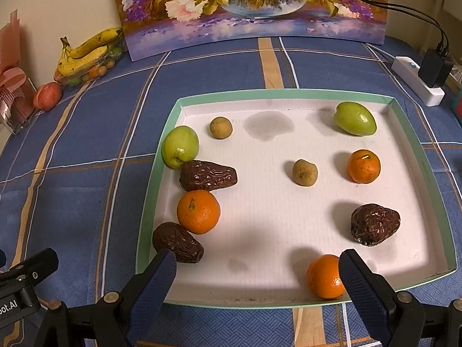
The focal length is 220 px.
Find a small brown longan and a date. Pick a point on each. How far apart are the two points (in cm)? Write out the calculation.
Small brown longan: at (221, 127), depth ≈ 23.2 cm
Date: at (207, 175), depth ≈ 19.9 cm
Difference across the image ≈ 5.5 cm
Depth difference = 23.2 - 19.9 = 3.3 cm
Distance = √(difference across the image² + depth difference²) = √(5.5² + 3.3²) = 6.4 cm
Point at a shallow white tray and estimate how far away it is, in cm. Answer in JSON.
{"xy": [410, 183], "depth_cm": 20.9}
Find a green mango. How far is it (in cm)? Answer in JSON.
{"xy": [354, 118], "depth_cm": 21.7}
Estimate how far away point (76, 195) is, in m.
0.23
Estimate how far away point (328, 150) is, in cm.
23.4
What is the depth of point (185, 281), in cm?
17.9
